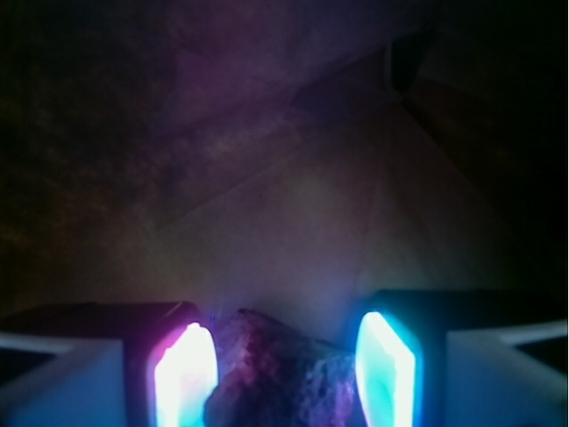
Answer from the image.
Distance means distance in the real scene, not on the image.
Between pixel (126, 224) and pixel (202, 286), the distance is 3 centimeters.
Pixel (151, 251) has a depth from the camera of 8 centimeters.
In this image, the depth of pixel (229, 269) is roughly 8 centimeters.
